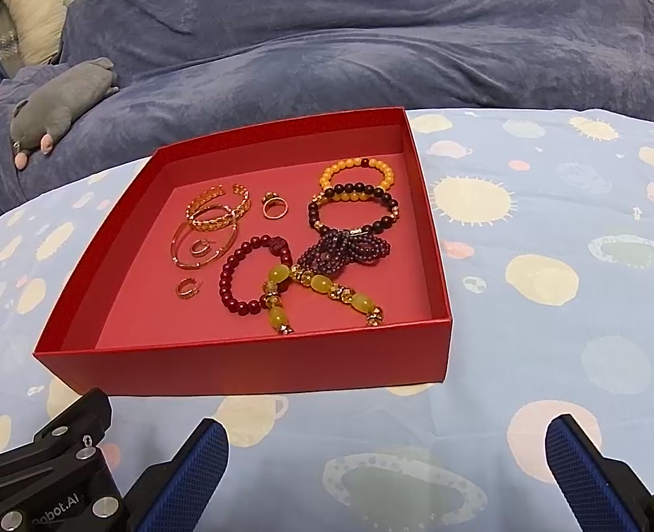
Operator: Looking at this photo, what's the depth of the spot at (333, 378) in inches?
Robot: 7.2
Operator: Which of the spot at (623, 407) and the spot at (510, 146) is at the front, depth-wise?
Robot: spot at (623, 407)
Operator: The spot at (203, 205) nearer to the lens than the spot at (394, 427)? Return a boolean.
Robot: false
Operator: Taking 10 inches as the threshold, is the spot at (472, 485) beyond it from the camera? Return a boolean.
Robot: false
Operator: Looking at this photo, what's the depth of the spot at (76, 163) in inches?
Robot: 35.1
